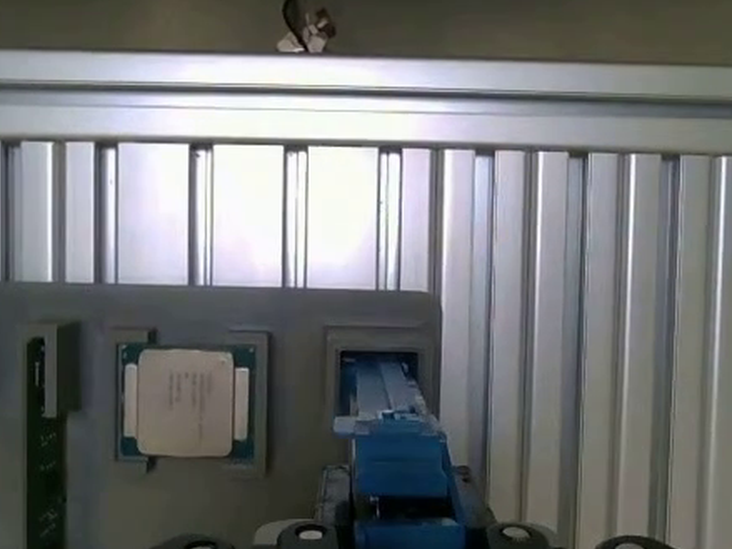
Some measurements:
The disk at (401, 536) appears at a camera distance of 0.11 meters.
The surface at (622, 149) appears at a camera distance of 0.28 meters.
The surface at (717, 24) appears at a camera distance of 1.11 meters.
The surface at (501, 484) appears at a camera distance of 0.28 meters.
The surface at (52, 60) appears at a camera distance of 0.27 meters.
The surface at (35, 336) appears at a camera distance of 0.24 meters.
